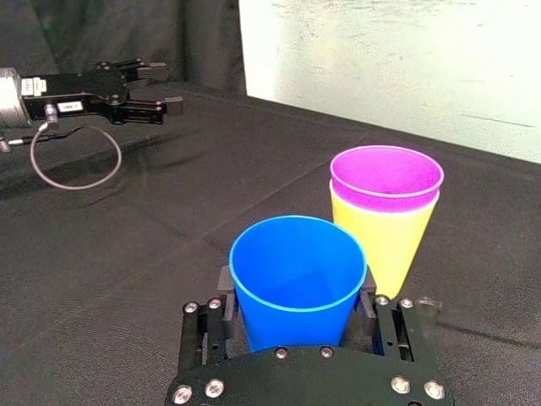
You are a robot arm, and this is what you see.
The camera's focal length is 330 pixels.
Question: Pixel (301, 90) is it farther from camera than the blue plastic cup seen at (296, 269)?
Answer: Yep

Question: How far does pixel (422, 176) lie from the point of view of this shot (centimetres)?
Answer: About 20.5 centimetres

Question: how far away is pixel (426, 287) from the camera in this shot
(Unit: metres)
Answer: About 0.237 metres

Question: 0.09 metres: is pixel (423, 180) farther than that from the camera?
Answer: Yep

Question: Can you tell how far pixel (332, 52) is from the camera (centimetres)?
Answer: About 80.4 centimetres

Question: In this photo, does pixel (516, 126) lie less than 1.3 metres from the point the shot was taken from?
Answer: Yep

